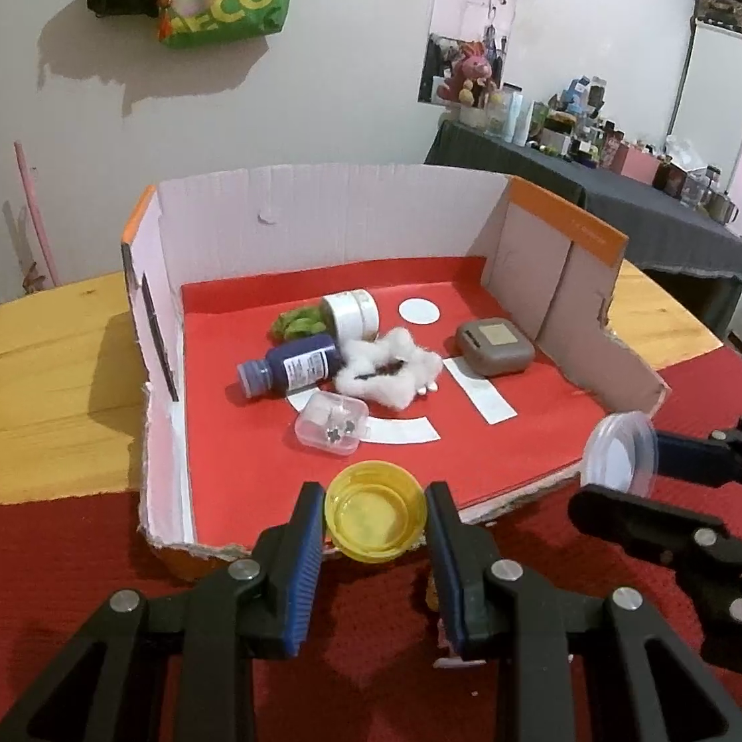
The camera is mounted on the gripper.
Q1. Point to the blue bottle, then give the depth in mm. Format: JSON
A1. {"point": [295, 369], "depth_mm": 227}

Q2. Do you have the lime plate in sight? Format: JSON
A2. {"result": false}

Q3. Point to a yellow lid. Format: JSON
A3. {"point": [375, 519]}

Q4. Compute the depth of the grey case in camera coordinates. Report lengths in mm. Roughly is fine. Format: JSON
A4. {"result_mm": 264}

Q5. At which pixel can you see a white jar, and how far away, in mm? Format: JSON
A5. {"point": [351, 314], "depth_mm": 255}

